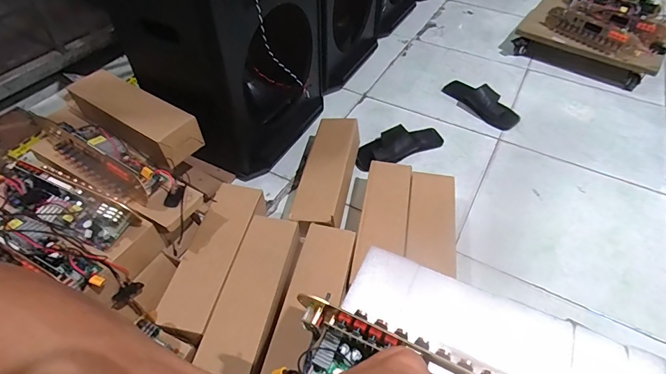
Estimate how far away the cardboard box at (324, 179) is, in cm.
87.7
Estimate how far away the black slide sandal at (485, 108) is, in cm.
111.0
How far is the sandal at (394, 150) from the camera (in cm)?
99.2
